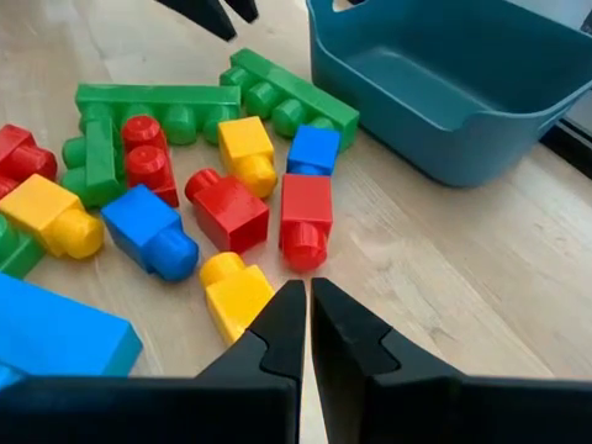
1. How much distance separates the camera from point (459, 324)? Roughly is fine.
~241 mm
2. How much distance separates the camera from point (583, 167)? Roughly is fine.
~336 mm
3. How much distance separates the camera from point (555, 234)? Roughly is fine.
~293 mm
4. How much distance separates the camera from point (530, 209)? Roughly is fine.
~307 mm
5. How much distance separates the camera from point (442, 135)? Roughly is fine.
~272 mm
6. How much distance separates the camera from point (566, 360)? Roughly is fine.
~234 mm
